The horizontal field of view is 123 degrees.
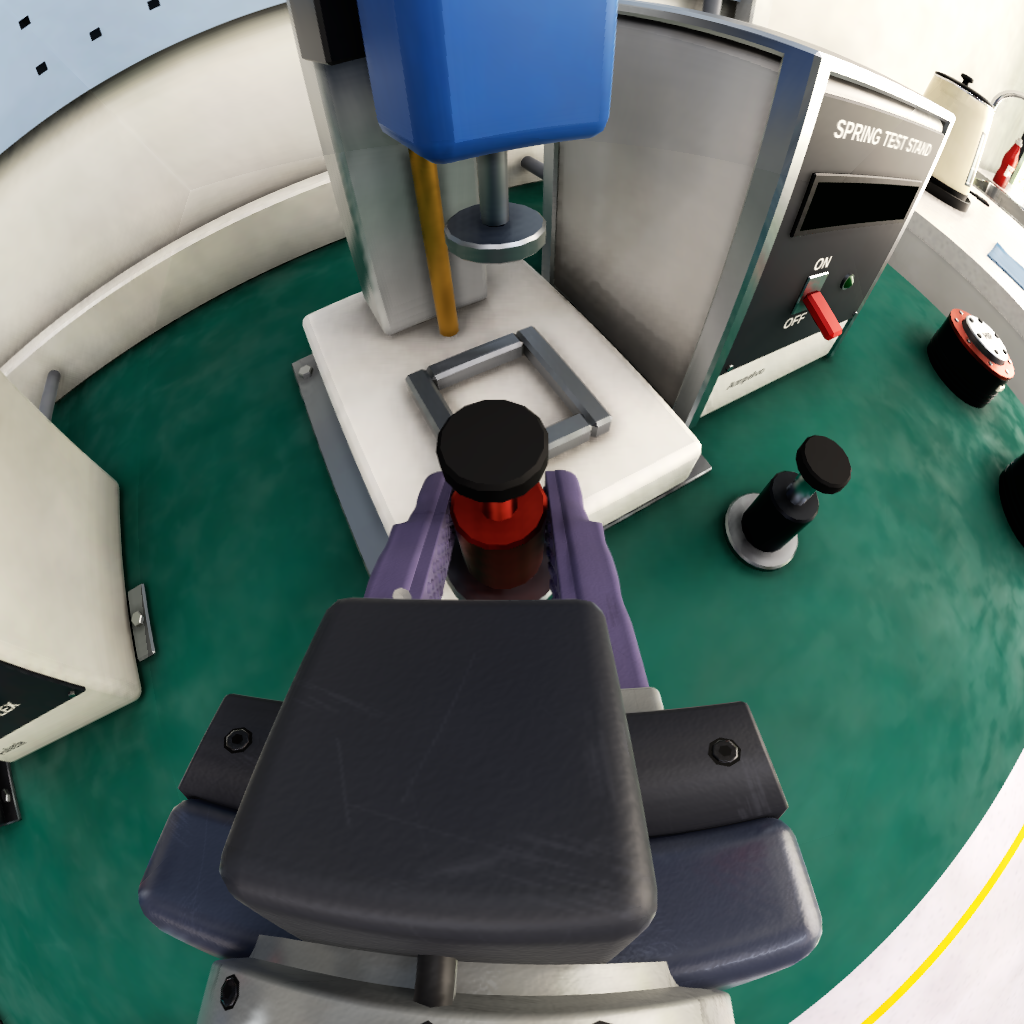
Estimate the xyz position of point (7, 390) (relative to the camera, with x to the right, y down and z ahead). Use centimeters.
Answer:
(-29.1, -7.0, 15.6)

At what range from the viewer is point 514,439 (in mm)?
114

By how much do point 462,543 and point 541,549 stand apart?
29mm

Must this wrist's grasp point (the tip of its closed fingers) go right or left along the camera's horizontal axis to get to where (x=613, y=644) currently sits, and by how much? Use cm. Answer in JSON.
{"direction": "right", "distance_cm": 2.3}

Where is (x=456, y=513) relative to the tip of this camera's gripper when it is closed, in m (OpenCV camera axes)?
(-0.013, 0.007, -0.026)

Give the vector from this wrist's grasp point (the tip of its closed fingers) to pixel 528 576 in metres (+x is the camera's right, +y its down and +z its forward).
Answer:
(0.010, 0.030, 0.000)

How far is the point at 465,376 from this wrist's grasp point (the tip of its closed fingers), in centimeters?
10.2

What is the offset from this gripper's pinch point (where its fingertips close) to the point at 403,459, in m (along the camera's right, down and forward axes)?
(-0.049, -0.018, 0.058)

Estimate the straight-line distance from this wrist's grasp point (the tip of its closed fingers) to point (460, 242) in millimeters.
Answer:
88

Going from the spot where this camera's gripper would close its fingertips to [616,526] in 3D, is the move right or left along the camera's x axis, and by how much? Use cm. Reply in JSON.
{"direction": "right", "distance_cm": 6.0}

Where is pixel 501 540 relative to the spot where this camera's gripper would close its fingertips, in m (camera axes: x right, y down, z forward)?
(0.001, 0.015, -0.030)

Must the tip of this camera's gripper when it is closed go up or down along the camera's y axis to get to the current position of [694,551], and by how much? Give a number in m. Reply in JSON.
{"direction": "down", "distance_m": 0.028}

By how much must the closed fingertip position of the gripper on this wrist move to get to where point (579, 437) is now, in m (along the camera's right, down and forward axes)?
(0.035, -0.028, 0.050)

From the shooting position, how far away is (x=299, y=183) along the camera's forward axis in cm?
33.9

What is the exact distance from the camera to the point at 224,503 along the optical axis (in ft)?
0.867

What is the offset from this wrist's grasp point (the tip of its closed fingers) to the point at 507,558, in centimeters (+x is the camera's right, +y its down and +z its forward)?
(0.2, 2.1, -2.4)

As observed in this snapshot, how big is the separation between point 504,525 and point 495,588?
3.9 centimetres

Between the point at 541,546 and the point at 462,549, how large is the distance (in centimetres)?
2.6

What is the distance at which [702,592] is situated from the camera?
0.233 metres

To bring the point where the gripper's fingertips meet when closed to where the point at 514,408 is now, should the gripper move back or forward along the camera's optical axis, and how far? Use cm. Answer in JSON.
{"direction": "back", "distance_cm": 5.0}
